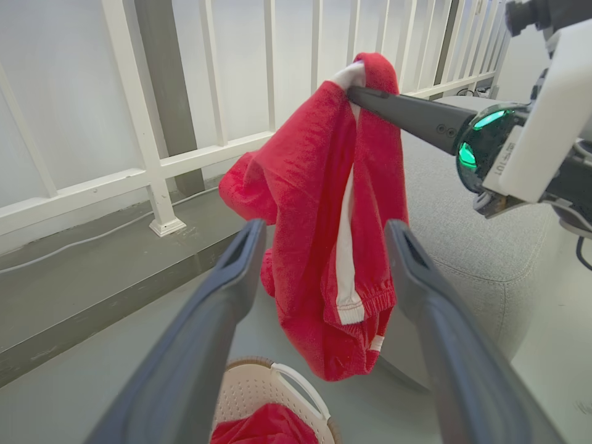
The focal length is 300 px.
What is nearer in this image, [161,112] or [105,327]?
[105,327]

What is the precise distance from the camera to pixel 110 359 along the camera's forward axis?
0.600m

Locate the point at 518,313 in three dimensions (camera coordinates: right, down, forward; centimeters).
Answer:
(28.2, 11.7, 36.5)

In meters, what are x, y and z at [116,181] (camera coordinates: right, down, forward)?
(-0.392, -0.089, 0.674)

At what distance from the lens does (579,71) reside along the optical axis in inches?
3.96

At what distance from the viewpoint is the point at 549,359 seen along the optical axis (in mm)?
589

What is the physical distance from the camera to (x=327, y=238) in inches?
7.65

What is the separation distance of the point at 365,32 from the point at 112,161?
1.073m

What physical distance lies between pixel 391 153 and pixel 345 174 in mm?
32

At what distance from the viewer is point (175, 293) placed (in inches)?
28.89

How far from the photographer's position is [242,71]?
101.4 cm

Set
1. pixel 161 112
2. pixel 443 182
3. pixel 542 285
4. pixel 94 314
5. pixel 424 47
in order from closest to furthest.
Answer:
pixel 542 285, pixel 443 182, pixel 94 314, pixel 161 112, pixel 424 47

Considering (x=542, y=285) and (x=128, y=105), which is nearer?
(x=542, y=285)

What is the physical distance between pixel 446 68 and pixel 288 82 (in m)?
1.299

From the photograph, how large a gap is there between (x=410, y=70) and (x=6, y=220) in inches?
67.36

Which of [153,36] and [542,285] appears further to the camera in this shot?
[153,36]

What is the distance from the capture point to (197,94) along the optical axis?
922mm

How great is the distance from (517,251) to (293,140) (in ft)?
1.228

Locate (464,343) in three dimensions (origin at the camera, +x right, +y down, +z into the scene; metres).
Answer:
(0.035, 0.025, 0.061)

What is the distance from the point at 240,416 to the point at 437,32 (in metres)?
1.971

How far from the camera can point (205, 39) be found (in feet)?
2.290

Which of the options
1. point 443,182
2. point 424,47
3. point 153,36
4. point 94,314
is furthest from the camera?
point 424,47

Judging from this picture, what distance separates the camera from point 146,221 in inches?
33.54
